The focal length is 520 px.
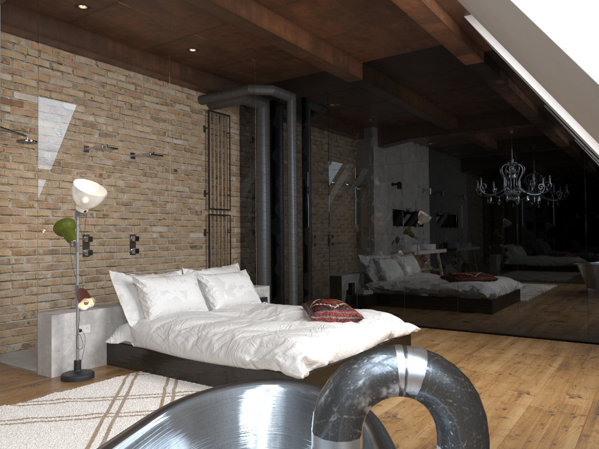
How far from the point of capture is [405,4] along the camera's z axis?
4.40 meters

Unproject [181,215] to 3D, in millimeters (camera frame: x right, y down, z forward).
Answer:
(-1263, -97, 5557)

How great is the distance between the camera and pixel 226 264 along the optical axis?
241 inches

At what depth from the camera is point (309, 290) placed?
7.19 m

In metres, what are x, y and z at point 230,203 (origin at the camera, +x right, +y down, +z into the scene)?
(-0.83, -0.25, 6.19)

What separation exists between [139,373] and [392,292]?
338 centimetres

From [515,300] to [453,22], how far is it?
2.98m

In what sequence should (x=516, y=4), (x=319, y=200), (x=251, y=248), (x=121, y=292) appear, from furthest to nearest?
(x=319, y=200) → (x=251, y=248) → (x=121, y=292) → (x=516, y=4)

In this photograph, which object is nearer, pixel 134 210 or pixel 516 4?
pixel 516 4

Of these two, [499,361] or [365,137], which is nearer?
[499,361]

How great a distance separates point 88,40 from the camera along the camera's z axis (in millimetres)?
4679

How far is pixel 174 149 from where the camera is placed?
549cm

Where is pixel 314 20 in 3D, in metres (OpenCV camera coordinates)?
(0.16, -2.13, 5.42)

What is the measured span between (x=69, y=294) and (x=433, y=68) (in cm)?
469

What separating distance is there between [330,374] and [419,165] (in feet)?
11.3

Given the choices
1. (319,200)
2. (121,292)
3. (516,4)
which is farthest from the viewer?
(319,200)

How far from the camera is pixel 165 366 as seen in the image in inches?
161

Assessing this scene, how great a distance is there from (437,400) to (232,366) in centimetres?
293

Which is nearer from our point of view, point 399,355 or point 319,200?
point 399,355

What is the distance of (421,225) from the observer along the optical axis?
20.6 feet

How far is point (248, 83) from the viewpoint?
6515mm

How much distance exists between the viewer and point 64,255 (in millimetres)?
4451

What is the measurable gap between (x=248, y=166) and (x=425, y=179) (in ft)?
7.15
